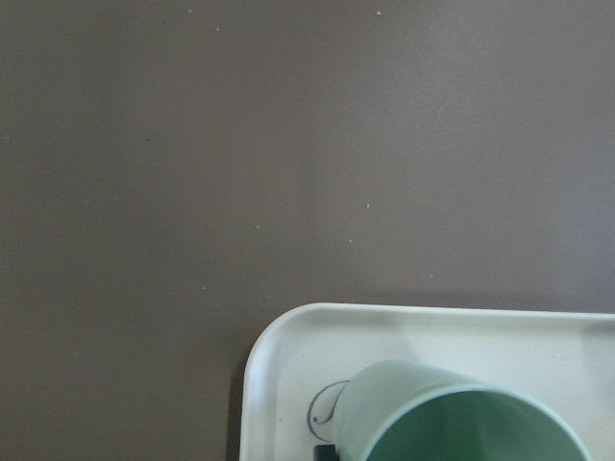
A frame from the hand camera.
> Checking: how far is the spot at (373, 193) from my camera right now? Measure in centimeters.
22.7 cm
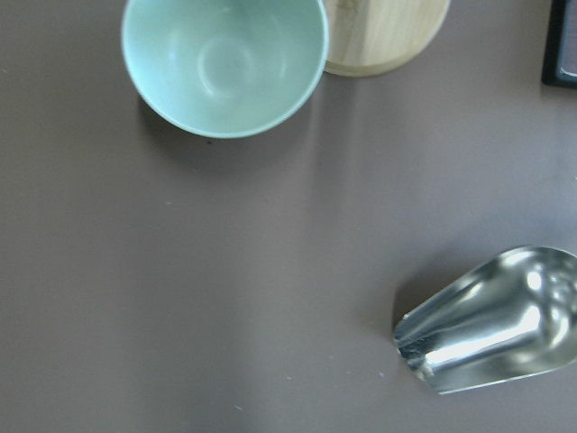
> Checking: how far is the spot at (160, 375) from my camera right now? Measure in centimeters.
32.9 cm
